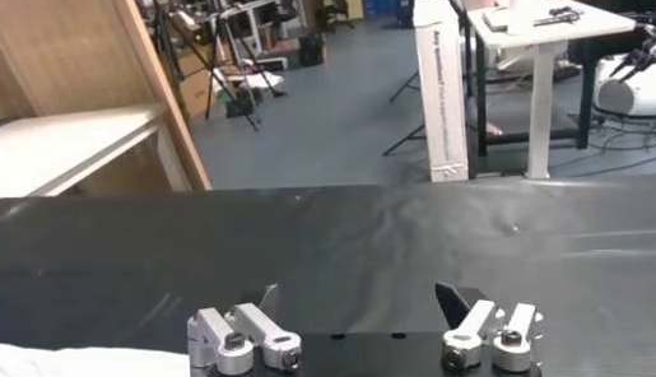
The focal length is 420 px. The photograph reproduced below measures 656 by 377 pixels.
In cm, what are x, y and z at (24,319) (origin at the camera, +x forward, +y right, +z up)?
(47.4, -34.2, -14.7)

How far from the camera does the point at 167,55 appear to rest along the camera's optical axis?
2982 millimetres

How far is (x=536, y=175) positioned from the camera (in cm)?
141.1

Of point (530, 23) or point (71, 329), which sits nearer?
point (71, 329)

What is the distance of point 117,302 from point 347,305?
26.2 cm

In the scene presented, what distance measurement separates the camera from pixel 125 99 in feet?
5.27

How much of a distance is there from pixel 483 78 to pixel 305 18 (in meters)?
5.13

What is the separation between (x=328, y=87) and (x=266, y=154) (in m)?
1.47

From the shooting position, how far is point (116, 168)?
5.440ft

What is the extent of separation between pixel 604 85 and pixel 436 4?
1535 mm

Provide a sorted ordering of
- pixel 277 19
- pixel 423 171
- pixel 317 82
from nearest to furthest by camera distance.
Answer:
pixel 423 171 < pixel 317 82 < pixel 277 19

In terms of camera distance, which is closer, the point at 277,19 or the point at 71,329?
the point at 71,329

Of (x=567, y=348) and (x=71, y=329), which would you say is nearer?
(x=567, y=348)

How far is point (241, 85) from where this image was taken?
4169 mm

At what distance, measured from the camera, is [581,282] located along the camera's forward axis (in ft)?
1.17

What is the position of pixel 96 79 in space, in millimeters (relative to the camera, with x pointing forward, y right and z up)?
(1578, -865, 406)

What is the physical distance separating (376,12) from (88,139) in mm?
6503

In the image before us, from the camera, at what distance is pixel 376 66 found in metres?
4.38

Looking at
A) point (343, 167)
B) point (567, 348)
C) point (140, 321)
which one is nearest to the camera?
point (567, 348)

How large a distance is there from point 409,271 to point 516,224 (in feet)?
0.43

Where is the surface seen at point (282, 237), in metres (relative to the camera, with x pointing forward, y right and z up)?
(0.513, -0.056, -0.060)

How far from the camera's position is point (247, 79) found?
4.20m

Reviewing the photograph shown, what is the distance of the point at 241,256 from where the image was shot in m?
0.50
